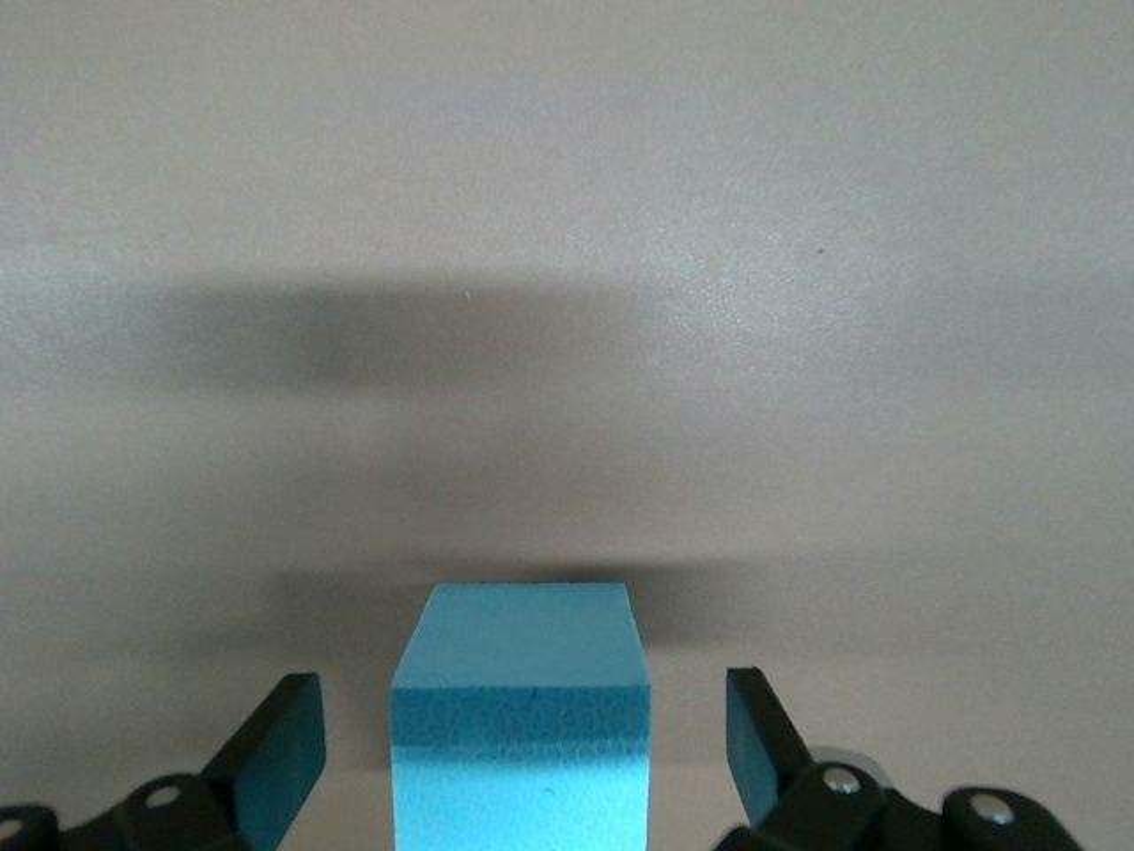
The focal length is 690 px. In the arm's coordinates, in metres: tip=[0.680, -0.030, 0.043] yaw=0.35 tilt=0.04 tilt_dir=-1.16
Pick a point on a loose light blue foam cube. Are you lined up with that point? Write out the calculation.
Loose light blue foam cube: pixel (516, 718)
Spot straight below the gripper: (525, 678)
Error right in the image ≈ -0.001 m
Error up in the image ≈ -0.004 m
Image right, in the arm's axes = (cos(yaw), sin(yaw)) = (cos(0.35), sin(0.35)) = (0.939, 0.343)
Image up, in the arm's axes = (-sin(yaw), cos(yaw)) = (-0.343, 0.939)
Move = error right × image right + error up × image up = -0.001 × (0.939, 0.343) + (-0.004) × (-0.343, 0.939) = (0.000, -0.004) m
New position = tip + move = (0.680, -0.030) + (0.000, -0.004) = (0.680, -0.034) m
Length of the move = √(0.000² + (-0.004)²) = 0.004 m
Lined up (within 0.02 m)? 0.004 < 0.02, so yes
